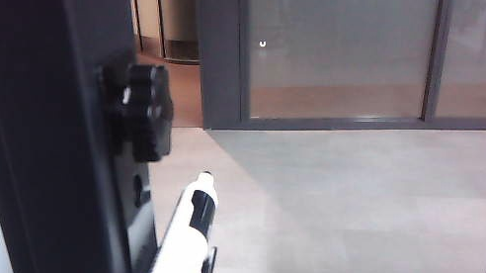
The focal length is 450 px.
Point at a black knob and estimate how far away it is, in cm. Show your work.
Location: (146, 102)
Opposite edges: (147, 65), (147, 160)
Span in pixels = 160 - 65 = 95 px
Actual span ≈ 2.1 cm
Depth = focal length × actual span / span in pixels = 450 × 2.1 / 95 = 9.9 cm
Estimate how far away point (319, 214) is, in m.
1.96
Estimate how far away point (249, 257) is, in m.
1.70
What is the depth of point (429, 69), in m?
2.62
